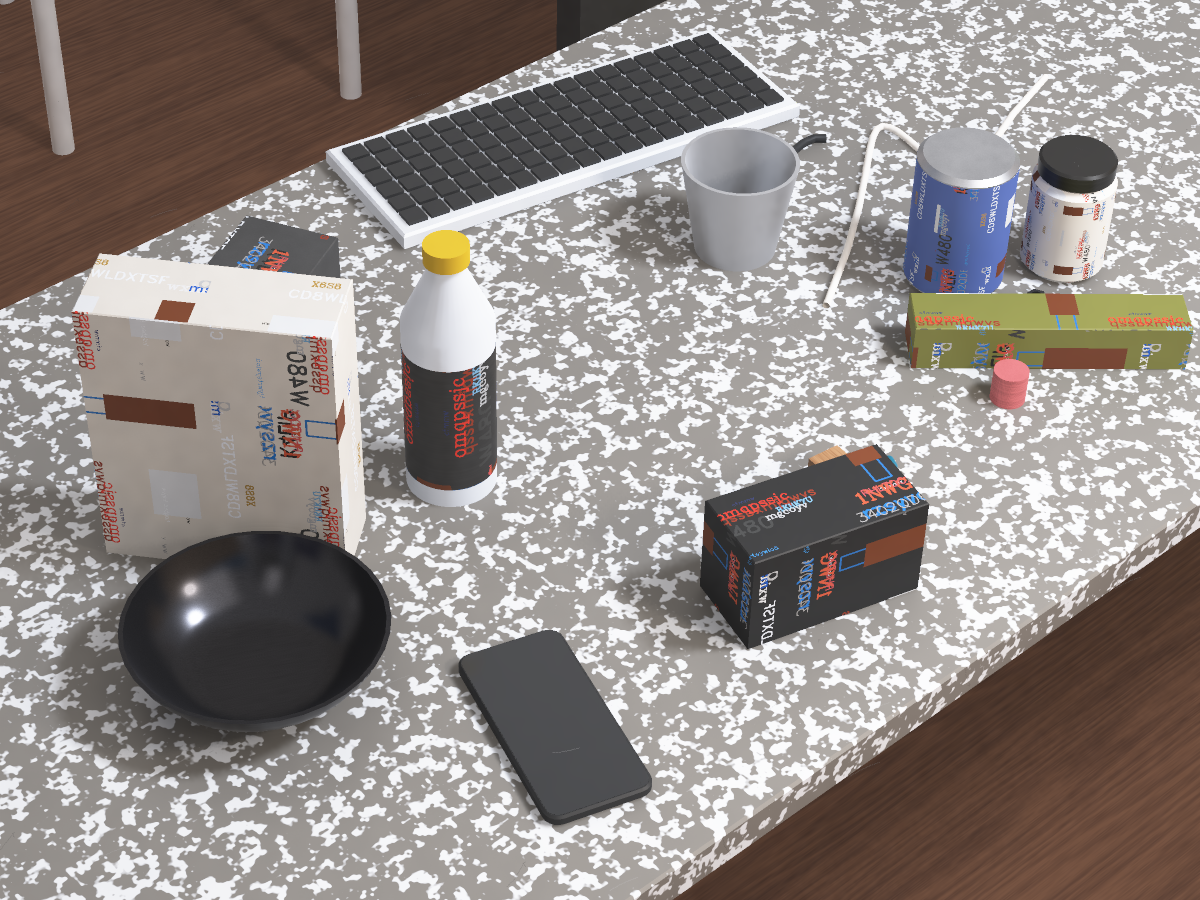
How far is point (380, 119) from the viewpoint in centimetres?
334.7

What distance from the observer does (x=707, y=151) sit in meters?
1.928

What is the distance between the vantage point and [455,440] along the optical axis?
1.687m

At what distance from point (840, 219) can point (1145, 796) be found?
2.664ft

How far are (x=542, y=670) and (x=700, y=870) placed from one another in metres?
0.167

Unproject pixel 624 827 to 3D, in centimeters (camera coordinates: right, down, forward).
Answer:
(1.4, 22.2, 152.0)

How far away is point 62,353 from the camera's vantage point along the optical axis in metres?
1.839

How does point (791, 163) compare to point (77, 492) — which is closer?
point (77, 492)

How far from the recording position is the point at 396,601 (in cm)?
165.8

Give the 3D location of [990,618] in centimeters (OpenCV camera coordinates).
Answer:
(25.0, 10.8, 165.7)

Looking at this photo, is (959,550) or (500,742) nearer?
(500,742)

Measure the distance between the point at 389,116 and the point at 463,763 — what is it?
6.270ft

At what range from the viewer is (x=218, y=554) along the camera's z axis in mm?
1637

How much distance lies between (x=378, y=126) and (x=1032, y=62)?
4.446ft

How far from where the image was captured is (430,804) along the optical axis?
1531 mm

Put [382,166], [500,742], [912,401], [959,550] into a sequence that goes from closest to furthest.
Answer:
[500,742], [959,550], [912,401], [382,166]

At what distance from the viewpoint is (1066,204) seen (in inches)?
73.61
